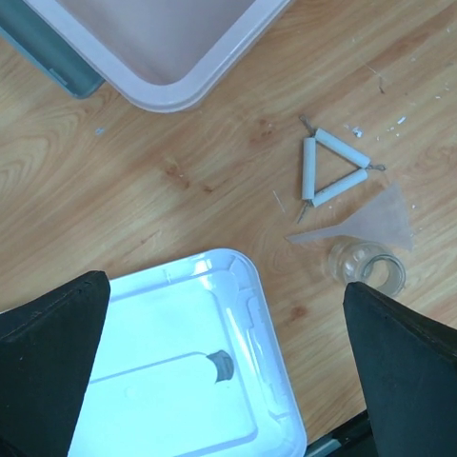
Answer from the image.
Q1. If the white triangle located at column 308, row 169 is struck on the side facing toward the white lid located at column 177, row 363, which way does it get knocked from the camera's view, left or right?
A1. Right.

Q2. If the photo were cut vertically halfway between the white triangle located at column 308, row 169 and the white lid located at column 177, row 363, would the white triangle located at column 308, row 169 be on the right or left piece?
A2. Right.

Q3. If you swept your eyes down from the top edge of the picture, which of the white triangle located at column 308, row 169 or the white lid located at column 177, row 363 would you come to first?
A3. The white triangle.

